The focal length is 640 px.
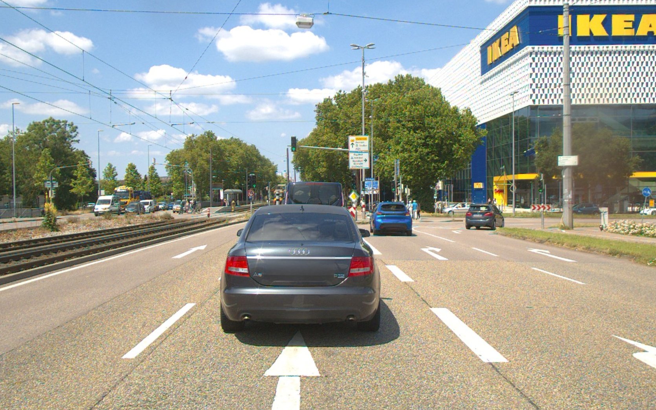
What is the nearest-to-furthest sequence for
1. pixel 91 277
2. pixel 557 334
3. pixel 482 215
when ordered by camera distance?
1. pixel 557 334
2. pixel 91 277
3. pixel 482 215

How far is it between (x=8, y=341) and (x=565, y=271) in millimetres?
11373

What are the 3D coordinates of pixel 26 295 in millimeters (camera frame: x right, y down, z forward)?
(-4829, 1375, 10168)

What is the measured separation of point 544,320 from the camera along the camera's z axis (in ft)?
26.8

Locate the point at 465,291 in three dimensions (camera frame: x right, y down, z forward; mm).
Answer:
(2346, 1402, 10841)

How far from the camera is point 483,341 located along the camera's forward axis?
6.95 meters

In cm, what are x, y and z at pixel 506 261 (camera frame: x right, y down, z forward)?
(457, 137, 1627)

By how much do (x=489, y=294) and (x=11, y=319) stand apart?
7.10 m

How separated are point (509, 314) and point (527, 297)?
167 cm

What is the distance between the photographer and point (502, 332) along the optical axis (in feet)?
24.3

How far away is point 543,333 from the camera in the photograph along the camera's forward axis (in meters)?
7.40

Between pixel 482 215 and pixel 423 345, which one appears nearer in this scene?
pixel 423 345

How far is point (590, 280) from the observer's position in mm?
12468

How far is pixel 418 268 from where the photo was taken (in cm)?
1453

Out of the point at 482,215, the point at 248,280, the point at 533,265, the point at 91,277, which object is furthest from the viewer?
the point at 482,215

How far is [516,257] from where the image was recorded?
57.3 feet

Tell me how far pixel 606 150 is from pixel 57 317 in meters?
79.6

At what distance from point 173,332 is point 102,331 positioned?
34.4 inches

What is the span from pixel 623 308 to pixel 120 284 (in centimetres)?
830

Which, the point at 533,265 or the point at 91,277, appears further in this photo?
the point at 533,265

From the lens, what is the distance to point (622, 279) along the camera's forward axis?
496 inches

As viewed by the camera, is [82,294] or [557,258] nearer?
[82,294]

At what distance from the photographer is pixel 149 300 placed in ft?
31.6
